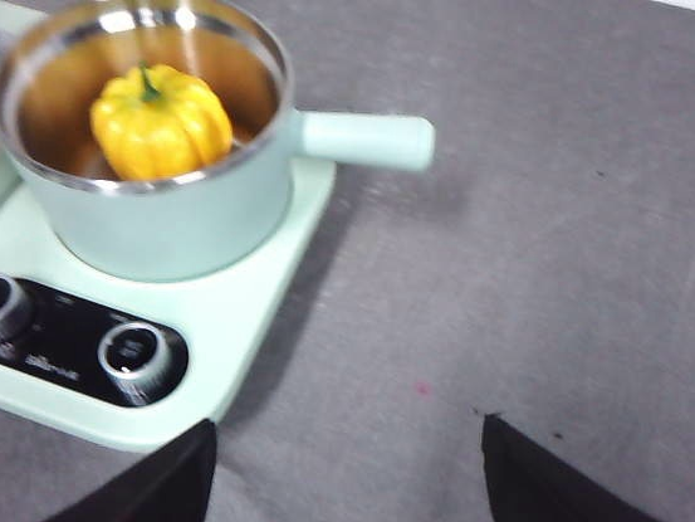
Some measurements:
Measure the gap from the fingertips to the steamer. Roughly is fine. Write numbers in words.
twenty centimetres
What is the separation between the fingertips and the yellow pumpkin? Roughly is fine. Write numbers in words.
twenty-seven centimetres
